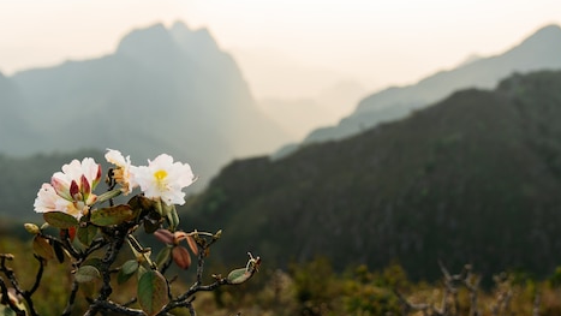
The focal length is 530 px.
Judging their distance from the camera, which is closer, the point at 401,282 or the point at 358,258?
the point at 401,282

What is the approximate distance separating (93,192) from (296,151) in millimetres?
57789

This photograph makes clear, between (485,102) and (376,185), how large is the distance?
52.9ft

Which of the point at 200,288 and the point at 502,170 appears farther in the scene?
the point at 502,170

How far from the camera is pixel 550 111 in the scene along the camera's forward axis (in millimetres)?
52555

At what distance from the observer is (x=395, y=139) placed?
5275 cm

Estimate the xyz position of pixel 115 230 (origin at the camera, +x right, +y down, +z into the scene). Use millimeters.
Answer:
(-497, 219, 1642)

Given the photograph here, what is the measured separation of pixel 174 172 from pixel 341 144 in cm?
5545

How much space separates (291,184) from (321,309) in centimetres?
4659

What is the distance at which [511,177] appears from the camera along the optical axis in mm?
44196

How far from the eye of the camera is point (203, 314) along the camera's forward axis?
753 cm

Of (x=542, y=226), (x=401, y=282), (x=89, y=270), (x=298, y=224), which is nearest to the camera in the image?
(x=89, y=270)

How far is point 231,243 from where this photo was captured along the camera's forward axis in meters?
46.2

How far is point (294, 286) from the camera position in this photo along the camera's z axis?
28.3ft

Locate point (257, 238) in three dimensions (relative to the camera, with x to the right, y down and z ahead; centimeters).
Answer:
(-196, 702, 4644)

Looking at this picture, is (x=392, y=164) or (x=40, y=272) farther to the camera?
(x=392, y=164)

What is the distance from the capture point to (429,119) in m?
54.7

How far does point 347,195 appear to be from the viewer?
48.6m

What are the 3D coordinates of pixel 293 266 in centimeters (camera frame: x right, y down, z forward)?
(25, 202, 993)

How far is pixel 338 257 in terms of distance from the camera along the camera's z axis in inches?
1723

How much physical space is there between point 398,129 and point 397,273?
47.8 m

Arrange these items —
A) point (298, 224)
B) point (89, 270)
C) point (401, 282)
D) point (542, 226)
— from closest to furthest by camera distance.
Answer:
point (89, 270) < point (401, 282) < point (542, 226) < point (298, 224)

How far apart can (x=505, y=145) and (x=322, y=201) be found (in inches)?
684
